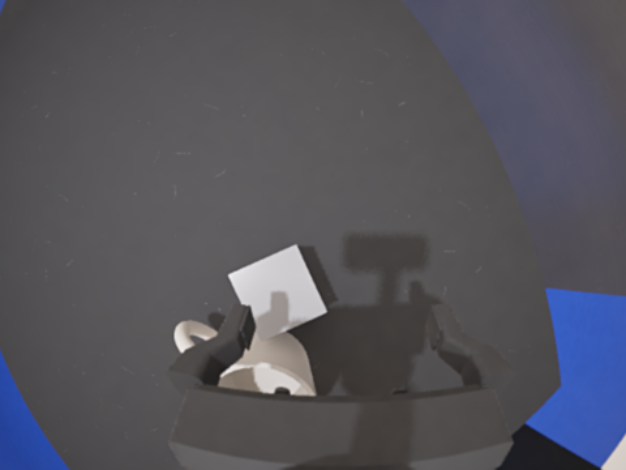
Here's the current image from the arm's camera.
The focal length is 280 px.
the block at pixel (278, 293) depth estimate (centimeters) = 17.3
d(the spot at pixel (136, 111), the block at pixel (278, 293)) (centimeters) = 21.4
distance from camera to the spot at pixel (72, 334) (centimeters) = 19.6
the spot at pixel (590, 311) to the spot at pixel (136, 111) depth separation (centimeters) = 110.2
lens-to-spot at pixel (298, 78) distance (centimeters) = 23.0
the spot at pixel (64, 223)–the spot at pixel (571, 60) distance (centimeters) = 68.6
